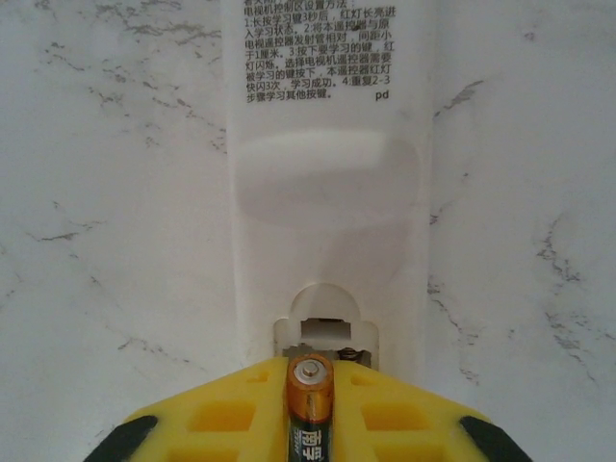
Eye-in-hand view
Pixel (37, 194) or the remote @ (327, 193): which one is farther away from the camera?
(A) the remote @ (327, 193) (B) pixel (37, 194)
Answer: (B)
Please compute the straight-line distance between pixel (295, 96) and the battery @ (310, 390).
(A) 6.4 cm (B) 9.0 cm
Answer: (A)
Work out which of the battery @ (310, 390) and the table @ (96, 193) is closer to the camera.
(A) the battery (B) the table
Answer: (A)
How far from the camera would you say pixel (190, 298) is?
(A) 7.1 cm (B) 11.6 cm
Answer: (B)
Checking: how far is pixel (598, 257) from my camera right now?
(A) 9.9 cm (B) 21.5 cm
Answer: (A)
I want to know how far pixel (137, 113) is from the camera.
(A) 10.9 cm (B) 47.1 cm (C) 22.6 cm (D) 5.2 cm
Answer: (A)
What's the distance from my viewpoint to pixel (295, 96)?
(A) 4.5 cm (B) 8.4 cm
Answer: (B)
